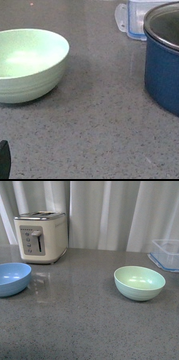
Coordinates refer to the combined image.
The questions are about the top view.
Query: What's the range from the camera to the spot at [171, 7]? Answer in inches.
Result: 16.1 in.
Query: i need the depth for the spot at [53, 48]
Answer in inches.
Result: 17.1 in.
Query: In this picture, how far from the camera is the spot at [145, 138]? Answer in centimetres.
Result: 33.4 cm.
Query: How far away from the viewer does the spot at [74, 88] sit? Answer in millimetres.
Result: 421 mm.
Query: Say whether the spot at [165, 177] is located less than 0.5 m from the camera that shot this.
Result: Yes.
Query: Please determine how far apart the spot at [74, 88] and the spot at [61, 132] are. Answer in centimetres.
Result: 8.8 cm.
